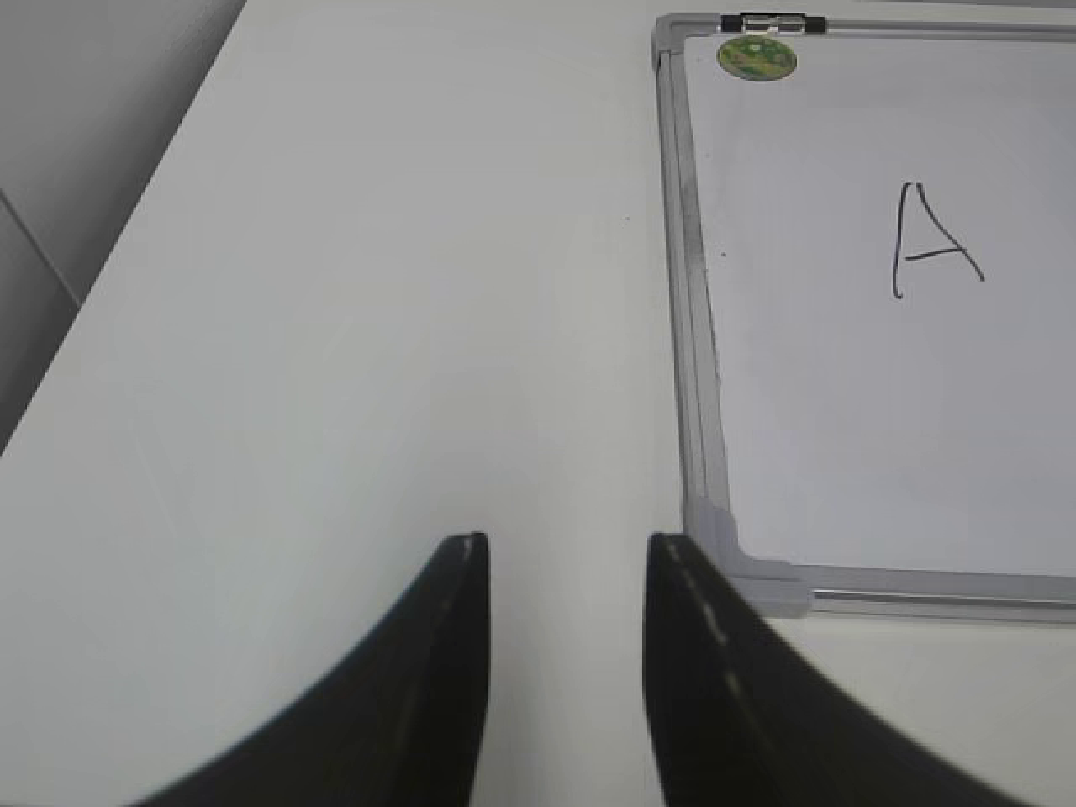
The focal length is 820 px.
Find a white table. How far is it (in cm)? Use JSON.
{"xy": [370, 303], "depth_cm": 45.6}
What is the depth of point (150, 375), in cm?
42.5
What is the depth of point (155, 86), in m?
0.564
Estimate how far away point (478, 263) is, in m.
0.475
